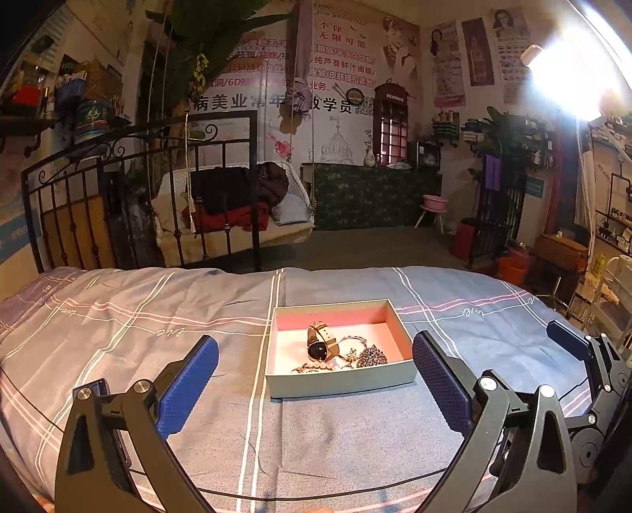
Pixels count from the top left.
Q1. Which is nearer in depth, the spot at pixel (423, 194) or the spot at pixel (163, 107)? Return JSON.
A1. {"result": "spot at pixel (163, 107)"}

Q2. Which has more distance from the camera: the spot at pixel (215, 220) or the spot at pixel (345, 167)? Return JSON.
A2. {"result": "spot at pixel (345, 167)"}

Q3. Please estimate how far the spot at pixel (423, 194) lies from the spot at pixel (410, 156). Measure in feet. No need to be exact. Return JSON.
A3. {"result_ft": 2}

Q4. Identify the one closer to the camera: the spot at pixel (410, 156) or the spot at pixel (337, 416). Return JSON.
A4. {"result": "spot at pixel (337, 416)"}

Q5. How far are the spot at pixel (163, 107) and the spot at pixel (337, 416) from each other (feet)? No need to be exact. Return JSON.
A5. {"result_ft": 7}

Q6. Please tell me the depth of the spot at pixel (374, 379) as seen from the camera. Measure in feet. No need to be exact. Return JSON.
A6. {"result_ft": 1}

